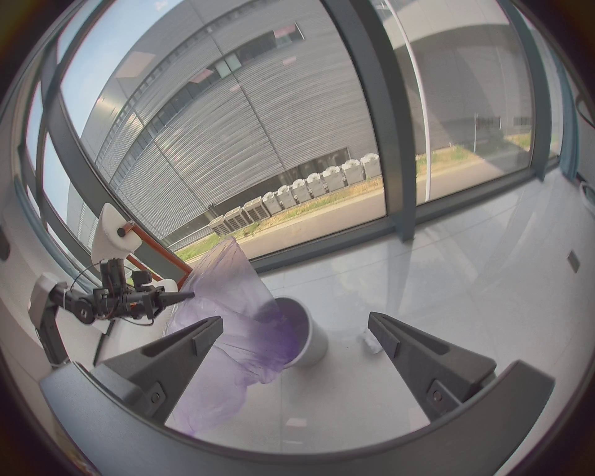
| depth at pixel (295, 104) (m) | 0.473 |
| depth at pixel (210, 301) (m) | 0.311 |
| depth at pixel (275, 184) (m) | 0.701 |
